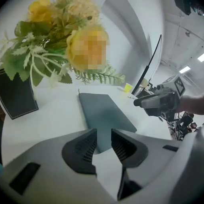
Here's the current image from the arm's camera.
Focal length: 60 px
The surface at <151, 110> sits 18 cm from the camera.
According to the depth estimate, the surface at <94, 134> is 11 cm from the camera.
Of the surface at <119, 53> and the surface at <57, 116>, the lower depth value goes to the surface at <57, 116>.
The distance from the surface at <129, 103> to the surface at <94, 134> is 34 cm.
